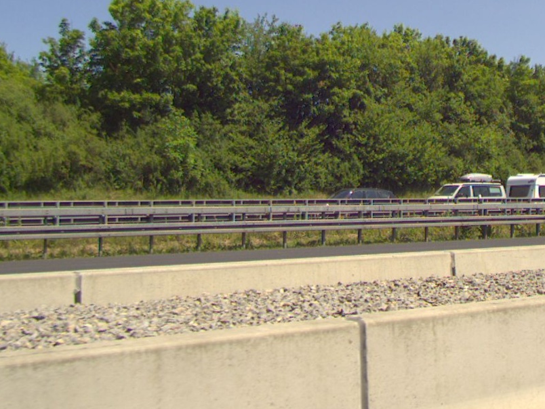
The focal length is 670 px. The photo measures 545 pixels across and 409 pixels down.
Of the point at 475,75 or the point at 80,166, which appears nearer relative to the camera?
the point at 80,166

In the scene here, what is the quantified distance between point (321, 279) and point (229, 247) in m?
11.9

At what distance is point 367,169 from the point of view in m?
47.3

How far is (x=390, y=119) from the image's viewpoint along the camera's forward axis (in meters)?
46.2

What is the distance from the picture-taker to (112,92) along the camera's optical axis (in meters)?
42.9

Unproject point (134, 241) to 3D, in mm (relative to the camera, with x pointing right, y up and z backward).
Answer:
(-3926, -1012, -19930)

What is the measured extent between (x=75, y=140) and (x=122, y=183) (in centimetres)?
357

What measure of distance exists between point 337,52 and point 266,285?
1667 inches

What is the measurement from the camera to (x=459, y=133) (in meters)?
50.1

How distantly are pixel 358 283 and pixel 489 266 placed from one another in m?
1.90

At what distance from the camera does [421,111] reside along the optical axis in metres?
50.0

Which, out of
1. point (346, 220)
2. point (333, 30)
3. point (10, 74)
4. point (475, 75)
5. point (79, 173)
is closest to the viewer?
point (346, 220)

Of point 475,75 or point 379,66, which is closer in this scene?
point 379,66

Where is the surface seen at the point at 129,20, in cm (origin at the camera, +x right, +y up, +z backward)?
(-939, 1177, -4496)

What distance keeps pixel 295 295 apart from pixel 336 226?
18.5 metres

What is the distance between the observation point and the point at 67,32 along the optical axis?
45.0 metres

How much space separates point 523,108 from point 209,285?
5580 centimetres

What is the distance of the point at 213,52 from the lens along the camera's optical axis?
4609 cm

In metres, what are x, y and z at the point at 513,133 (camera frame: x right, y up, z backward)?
(20.62, 5.80, -55.05)

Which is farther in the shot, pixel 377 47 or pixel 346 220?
pixel 377 47

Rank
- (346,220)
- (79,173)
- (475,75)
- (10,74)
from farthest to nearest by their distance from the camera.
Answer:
(475,75), (10,74), (79,173), (346,220)

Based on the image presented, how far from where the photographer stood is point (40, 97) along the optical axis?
4380 cm

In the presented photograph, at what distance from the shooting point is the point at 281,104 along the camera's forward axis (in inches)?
1850
